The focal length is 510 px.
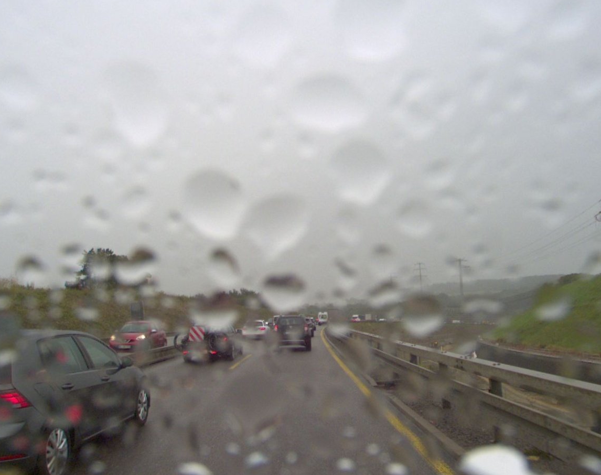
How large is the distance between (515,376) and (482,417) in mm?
589

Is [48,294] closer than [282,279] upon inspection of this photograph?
No

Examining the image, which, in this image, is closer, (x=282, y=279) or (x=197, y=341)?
(x=197, y=341)

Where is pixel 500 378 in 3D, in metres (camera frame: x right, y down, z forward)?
(2.14, 1.51, 5.36)

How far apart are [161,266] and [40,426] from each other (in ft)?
41.1

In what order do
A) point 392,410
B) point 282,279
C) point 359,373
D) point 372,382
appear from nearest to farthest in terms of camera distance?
point 392,410, point 372,382, point 359,373, point 282,279

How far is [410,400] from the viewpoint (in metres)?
8.34

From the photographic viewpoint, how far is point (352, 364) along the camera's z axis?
49.9 feet

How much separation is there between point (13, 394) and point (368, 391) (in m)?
7.38

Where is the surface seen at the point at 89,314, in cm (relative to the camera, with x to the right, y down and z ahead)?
(-2179, 790, 5120)

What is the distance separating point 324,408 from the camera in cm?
808

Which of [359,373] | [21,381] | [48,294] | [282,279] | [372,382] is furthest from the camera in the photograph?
[48,294]

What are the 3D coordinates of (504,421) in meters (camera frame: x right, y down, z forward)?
(1.89, 1.70, 4.59)

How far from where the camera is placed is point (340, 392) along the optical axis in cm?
987

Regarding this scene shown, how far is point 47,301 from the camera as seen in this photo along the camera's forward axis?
46809 millimetres

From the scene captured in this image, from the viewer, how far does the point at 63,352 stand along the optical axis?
5.03 meters

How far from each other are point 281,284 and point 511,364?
1735 centimetres

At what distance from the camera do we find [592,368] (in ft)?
252

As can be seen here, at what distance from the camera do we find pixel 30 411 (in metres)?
3.87

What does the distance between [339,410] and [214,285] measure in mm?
9599

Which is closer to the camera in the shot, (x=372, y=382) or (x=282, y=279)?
(x=372, y=382)

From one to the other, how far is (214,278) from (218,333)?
1.79 metres

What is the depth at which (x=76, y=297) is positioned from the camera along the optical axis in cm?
5643
